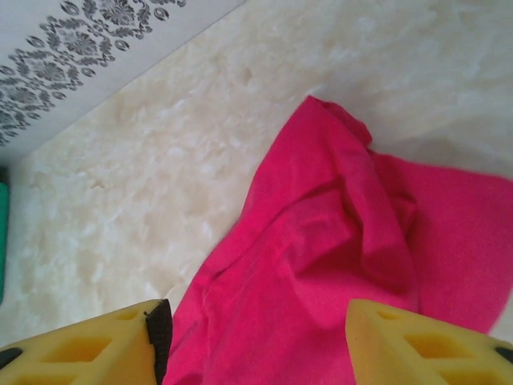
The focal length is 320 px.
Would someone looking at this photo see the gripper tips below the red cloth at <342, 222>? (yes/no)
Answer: Yes.
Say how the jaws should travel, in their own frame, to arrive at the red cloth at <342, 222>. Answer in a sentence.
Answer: It's 5.1 cm right, 2.3 cm down and 9.2 cm forward.
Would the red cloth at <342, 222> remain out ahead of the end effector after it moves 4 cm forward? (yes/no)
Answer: yes
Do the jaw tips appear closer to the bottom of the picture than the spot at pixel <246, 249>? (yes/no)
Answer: Yes.
